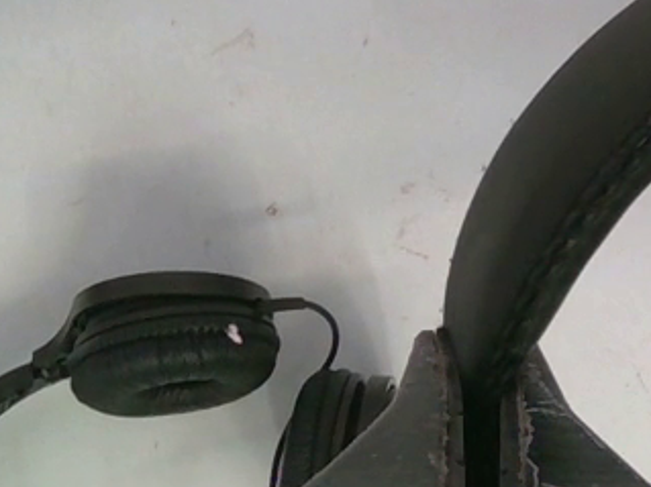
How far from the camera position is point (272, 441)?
349mm

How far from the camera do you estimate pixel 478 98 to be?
360 mm

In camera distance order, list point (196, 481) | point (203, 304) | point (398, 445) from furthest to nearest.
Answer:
point (196, 481) → point (203, 304) → point (398, 445)

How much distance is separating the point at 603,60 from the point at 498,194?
22 millimetres

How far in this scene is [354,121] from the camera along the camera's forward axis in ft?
1.188

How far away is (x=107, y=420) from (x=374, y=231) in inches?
4.88

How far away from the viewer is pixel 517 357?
0.110m

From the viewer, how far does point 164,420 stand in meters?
0.352

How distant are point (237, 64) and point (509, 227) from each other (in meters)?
0.276

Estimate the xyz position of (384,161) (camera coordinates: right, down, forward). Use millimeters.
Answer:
(25, -33, 359)

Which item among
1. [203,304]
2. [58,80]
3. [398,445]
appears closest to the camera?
[398,445]

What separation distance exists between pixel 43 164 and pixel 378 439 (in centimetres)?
29.7

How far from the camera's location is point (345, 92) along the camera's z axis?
1.194ft

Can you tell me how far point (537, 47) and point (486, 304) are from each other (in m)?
0.276

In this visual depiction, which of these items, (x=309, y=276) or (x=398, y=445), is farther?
(x=309, y=276)

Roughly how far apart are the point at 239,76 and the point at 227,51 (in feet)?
0.037

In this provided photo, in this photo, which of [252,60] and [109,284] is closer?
[109,284]

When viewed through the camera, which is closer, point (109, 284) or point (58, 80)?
point (109, 284)

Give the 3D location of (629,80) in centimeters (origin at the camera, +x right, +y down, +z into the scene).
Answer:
(3.5, -1.9, 9.7)

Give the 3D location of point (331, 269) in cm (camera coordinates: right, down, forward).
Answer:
(0.4, 1.1, 35.5)

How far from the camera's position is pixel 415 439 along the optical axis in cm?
9.6

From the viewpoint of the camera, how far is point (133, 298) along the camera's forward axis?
294mm

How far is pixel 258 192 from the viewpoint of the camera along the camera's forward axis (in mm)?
361
